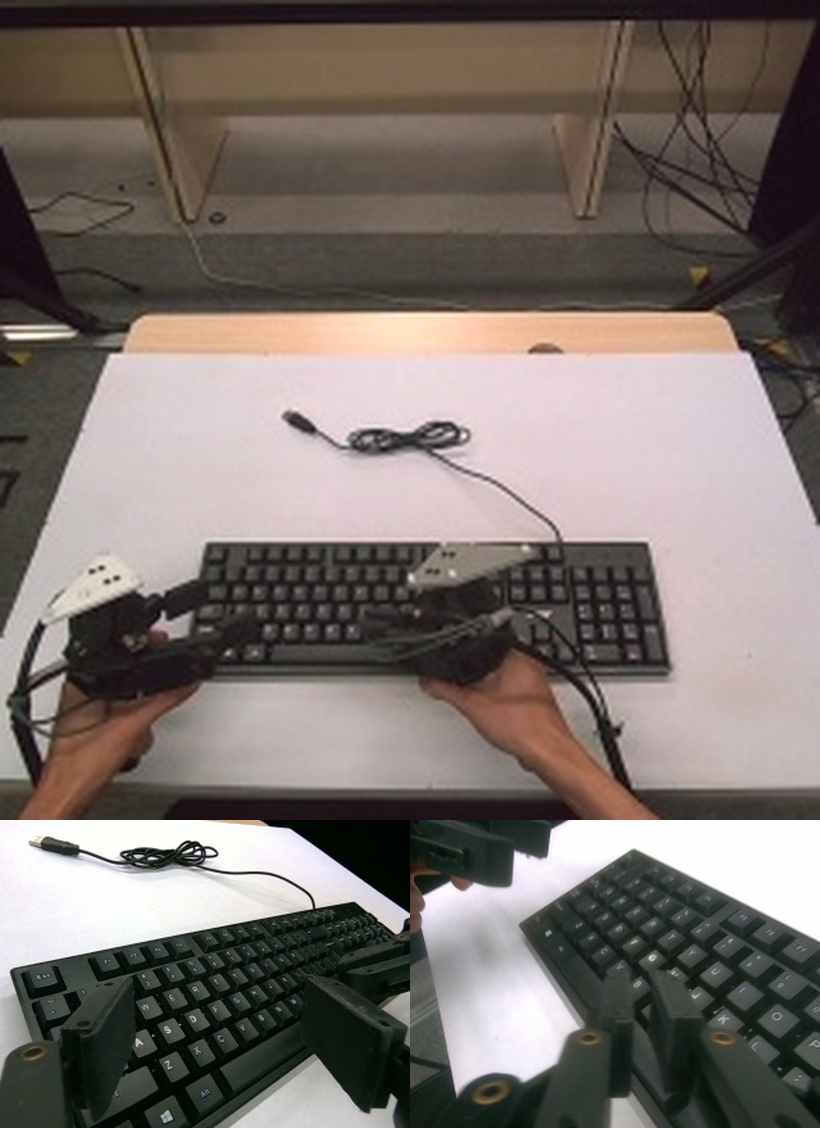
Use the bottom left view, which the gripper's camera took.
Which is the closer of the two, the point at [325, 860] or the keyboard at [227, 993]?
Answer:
The keyboard at [227, 993].
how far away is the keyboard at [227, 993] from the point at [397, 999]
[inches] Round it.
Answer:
I get 9 inches.
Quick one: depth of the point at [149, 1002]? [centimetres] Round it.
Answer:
Close to 17 centimetres.
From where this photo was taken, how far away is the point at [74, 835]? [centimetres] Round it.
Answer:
31 centimetres, roughly.
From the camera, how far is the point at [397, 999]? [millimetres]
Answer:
309 millimetres from the camera.
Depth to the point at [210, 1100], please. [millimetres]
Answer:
It's about 145 millimetres away.
